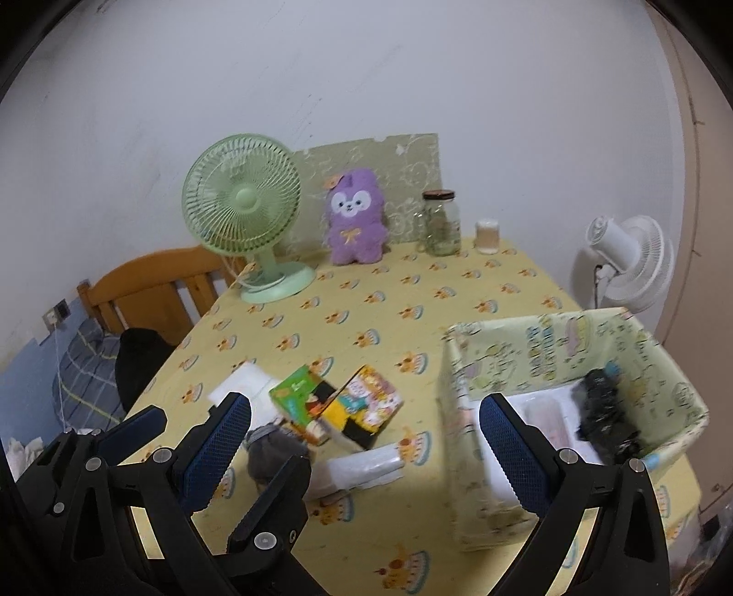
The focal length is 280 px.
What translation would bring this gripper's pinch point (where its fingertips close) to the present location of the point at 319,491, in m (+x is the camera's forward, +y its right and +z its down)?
(0.065, -0.038, 0.105)

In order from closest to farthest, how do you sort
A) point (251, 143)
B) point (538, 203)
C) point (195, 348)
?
point (251, 143) < point (195, 348) < point (538, 203)

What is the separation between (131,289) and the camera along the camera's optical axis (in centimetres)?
78.5

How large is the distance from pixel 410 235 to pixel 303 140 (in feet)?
1.195

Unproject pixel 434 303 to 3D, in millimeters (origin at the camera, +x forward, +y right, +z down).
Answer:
(438, 110, -19)

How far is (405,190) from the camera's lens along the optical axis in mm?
640

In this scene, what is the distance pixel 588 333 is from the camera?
201 mm

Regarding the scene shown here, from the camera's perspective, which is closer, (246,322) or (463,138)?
(246,322)

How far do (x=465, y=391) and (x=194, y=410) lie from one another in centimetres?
32.7

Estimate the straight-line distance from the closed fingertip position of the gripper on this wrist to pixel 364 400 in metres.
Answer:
0.122

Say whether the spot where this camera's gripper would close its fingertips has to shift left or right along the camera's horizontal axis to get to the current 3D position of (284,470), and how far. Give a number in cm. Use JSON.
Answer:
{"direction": "left", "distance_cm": 3.2}

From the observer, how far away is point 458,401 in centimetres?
15.5

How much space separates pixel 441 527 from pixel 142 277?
106.2 cm

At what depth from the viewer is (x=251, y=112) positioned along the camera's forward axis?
529 mm

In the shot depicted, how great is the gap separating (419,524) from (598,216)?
3.033ft

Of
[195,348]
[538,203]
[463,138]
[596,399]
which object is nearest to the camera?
[596,399]

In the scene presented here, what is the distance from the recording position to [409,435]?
0.245 metres

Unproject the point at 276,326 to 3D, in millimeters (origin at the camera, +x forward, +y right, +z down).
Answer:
(452, -146, 18)

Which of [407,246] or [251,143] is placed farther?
[407,246]

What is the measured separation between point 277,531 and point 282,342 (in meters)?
0.356

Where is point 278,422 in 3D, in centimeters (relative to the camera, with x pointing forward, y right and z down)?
(27.0, -8.9, 11.1)

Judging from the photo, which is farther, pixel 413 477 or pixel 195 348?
pixel 195 348

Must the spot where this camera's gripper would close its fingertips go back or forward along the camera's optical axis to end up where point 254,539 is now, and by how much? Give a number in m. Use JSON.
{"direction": "back", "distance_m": 0.069}

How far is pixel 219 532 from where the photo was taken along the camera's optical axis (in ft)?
0.549

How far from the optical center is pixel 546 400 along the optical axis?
0.218 m

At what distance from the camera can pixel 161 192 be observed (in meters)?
0.627

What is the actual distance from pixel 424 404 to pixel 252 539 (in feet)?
0.773
